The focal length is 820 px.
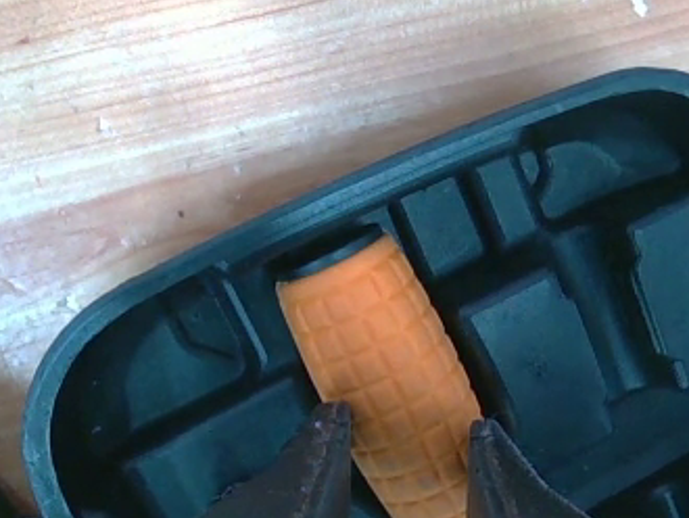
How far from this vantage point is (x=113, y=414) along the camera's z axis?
0.150m

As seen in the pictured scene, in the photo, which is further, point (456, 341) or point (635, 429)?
point (635, 429)

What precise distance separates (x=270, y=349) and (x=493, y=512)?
0.071 m

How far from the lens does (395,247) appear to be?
14.5 centimetres

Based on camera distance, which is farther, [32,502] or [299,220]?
[32,502]

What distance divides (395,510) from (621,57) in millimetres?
107

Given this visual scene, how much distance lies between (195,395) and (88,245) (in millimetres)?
35

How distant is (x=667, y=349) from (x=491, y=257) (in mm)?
40

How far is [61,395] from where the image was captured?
0.134 m

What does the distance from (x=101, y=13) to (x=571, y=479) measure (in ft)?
0.430

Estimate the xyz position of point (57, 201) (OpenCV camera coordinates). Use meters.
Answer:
(-0.053, -0.010, 0.158)

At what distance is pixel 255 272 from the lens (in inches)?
5.90

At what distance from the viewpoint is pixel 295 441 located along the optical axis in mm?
126

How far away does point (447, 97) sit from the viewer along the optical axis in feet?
0.557

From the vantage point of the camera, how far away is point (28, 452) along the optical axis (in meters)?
0.132

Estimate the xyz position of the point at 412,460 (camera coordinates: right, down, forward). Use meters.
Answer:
(0.012, 0.036, 0.143)

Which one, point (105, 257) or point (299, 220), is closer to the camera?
point (299, 220)

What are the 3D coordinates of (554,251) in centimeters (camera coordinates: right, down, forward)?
(4.2, -0.1, 16.0)

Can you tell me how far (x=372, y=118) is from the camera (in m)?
0.167

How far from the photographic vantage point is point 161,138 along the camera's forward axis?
160mm

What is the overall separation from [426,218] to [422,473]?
4.8 centimetres
